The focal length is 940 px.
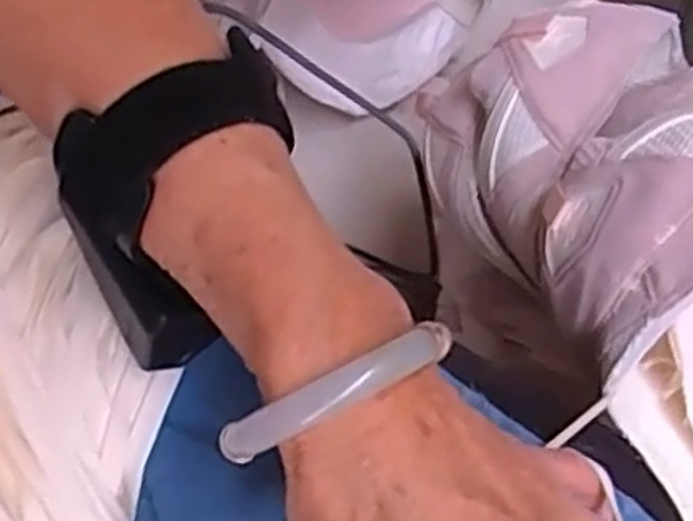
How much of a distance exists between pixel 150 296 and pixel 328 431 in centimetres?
9.3

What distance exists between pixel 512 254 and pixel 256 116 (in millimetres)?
260

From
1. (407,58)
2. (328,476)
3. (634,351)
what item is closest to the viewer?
(328,476)

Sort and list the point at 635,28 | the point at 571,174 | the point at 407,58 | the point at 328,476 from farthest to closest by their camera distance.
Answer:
the point at 407,58 → the point at 635,28 → the point at 571,174 → the point at 328,476

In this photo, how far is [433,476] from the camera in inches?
9.07

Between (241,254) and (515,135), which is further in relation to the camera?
(515,135)

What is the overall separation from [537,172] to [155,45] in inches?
9.59

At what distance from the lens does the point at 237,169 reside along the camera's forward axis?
0.246 m

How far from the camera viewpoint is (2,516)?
30.3 centimetres

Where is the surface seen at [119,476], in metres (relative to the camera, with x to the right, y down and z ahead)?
(-0.076, 0.073, 0.323)

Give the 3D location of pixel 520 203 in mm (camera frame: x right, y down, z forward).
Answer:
(86, -28, 462)

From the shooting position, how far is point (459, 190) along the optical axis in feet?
1.668

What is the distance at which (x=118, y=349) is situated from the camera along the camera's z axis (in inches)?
12.80

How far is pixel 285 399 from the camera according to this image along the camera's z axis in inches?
9.14

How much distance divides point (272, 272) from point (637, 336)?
19.4 centimetres

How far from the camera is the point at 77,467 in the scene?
0.314 m

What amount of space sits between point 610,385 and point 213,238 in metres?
0.201

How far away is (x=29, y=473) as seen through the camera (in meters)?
0.308

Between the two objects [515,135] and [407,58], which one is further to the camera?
[407,58]

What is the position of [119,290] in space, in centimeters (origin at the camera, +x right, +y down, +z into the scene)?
(-7.2, 1.0, 30.7)

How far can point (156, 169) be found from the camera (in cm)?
25.0
